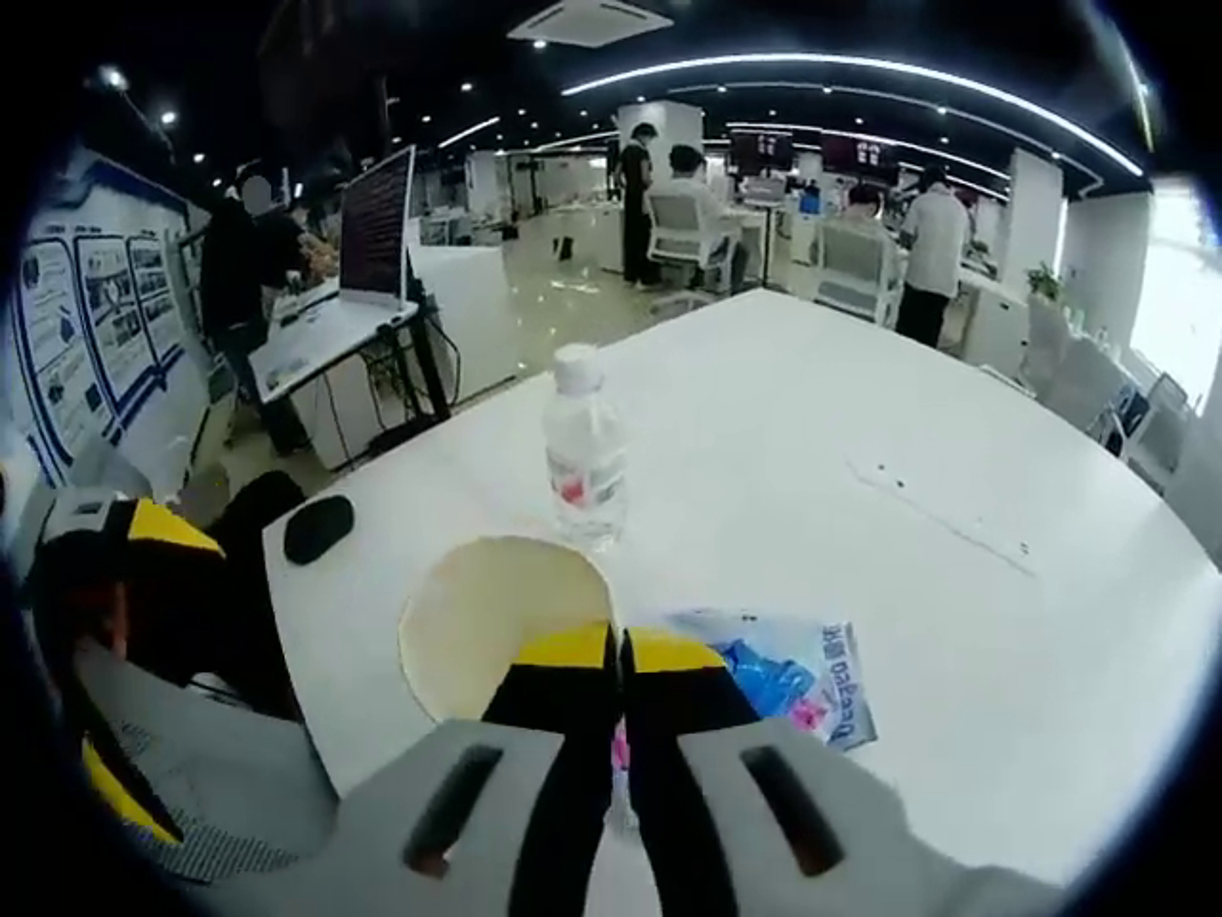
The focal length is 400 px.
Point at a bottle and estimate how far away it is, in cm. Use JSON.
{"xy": [583, 428], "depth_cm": 27.2}
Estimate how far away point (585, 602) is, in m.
0.122
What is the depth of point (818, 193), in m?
3.742
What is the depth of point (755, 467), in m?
0.427
